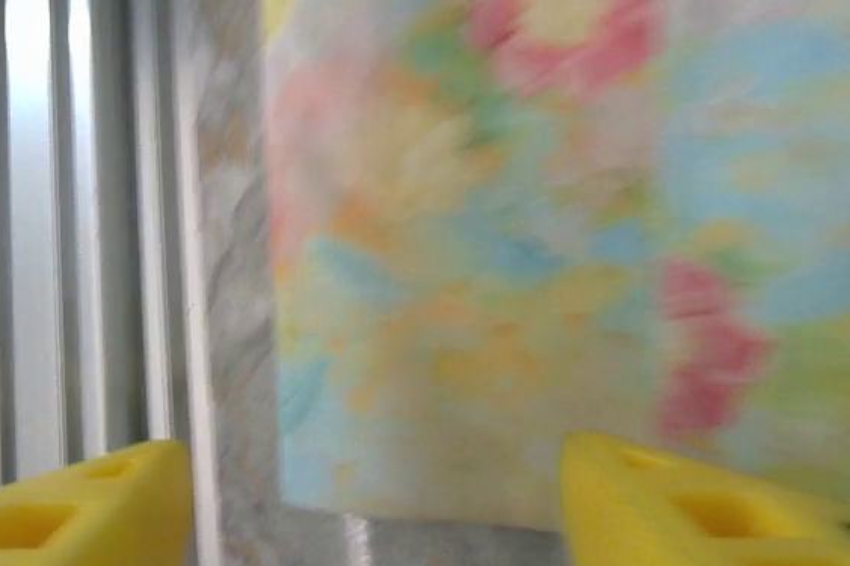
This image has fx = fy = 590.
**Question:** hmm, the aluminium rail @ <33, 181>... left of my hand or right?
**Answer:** Confirmed: left.

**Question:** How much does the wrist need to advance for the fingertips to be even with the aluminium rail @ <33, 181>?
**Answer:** About 4.7 in along the axis.

